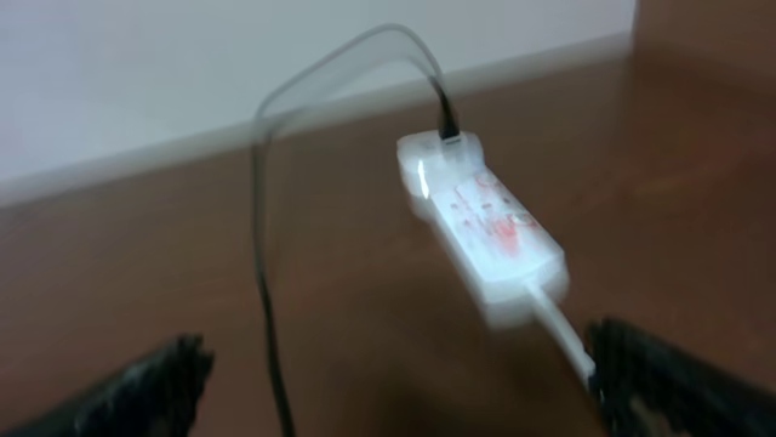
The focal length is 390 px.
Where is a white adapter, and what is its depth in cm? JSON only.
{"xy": [505, 253], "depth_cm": 26.2}
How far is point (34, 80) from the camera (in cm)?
47.3
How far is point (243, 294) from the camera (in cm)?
29.9
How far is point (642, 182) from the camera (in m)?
0.332
